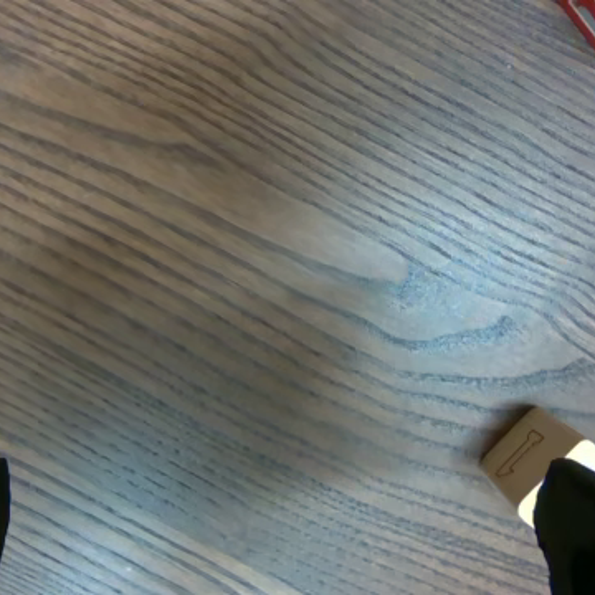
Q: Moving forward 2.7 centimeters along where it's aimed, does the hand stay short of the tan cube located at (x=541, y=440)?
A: Yes
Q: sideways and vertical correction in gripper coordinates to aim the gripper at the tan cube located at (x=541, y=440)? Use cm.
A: Shift 9.0 centimeters right and 3.9 centimeters down.
